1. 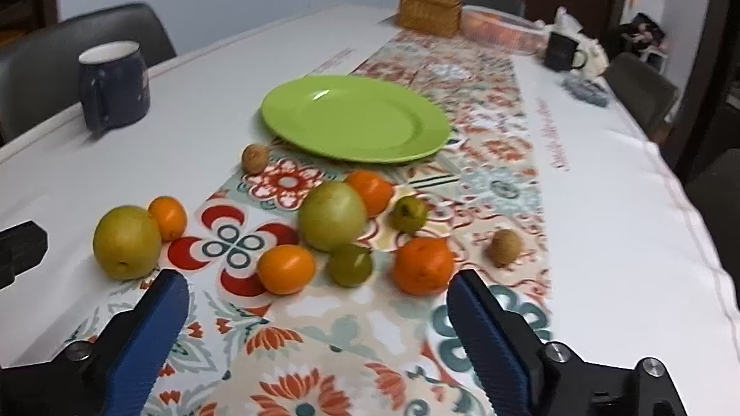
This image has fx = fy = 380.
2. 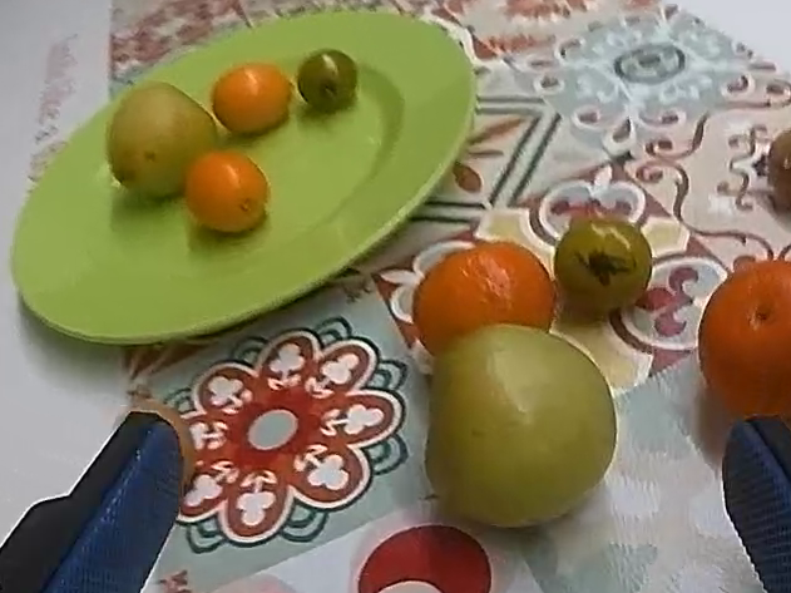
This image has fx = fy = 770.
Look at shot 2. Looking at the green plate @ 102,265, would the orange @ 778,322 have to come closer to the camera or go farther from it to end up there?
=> Farther
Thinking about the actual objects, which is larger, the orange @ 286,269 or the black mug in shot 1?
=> The black mug
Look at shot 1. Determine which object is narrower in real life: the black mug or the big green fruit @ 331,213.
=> The big green fruit
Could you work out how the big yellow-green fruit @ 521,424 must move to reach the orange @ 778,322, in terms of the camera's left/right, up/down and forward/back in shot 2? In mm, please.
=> Right: 65 mm, then up: 19 mm, then forward: 12 mm
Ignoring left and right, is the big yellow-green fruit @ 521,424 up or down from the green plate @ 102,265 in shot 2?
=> Down
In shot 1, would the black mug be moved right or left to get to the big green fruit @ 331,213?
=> Right
